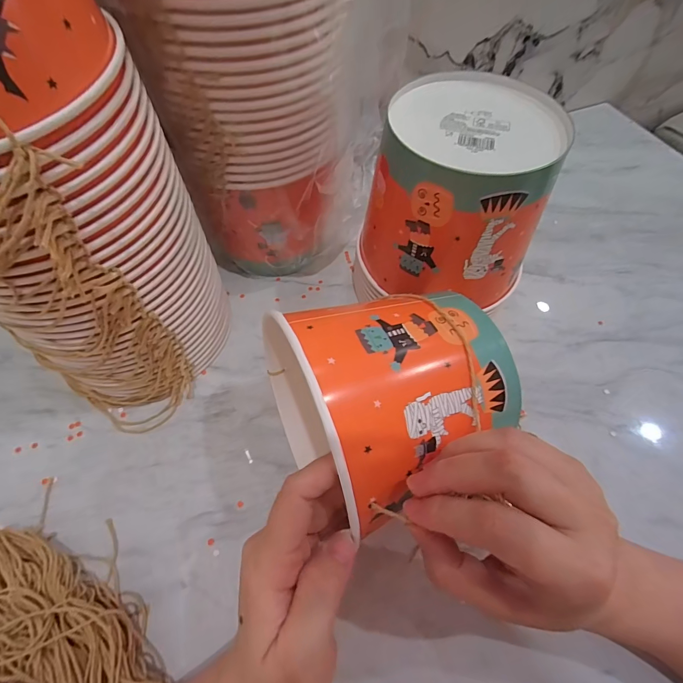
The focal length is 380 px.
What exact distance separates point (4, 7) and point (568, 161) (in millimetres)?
626

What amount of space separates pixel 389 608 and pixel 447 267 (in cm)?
26.5

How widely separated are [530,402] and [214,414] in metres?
0.301

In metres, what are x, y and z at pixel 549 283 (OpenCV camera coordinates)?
(0.238, -0.066, 0.430)

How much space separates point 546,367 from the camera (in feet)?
1.242

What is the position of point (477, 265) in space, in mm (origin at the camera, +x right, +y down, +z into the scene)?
(107, -60, 296)

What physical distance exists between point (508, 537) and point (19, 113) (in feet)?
0.899

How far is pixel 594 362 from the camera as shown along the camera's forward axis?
1.252 ft

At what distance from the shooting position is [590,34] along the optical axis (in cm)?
52.4

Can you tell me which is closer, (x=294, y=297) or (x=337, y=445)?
(x=337, y=445)

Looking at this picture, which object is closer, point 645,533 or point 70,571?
point 70,571

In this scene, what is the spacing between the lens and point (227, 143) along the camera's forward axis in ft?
0.903

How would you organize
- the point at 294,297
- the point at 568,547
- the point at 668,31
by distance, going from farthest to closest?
the point at 668,31, the point at 294,297, the point at 568,547

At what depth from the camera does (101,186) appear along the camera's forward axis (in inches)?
7.99

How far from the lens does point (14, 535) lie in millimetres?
275

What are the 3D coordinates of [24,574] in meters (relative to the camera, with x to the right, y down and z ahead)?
(-0.217, 0.159, 0.257)

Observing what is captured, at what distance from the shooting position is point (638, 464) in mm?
332

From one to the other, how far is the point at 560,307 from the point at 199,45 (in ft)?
1.322

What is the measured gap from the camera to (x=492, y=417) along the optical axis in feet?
0.784

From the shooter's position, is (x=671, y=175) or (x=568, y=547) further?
(x=671, y=175)

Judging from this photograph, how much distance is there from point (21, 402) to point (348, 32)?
0.419 metres

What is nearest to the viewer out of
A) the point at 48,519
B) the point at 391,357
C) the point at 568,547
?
the point at 568,547

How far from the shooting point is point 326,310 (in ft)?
0.807
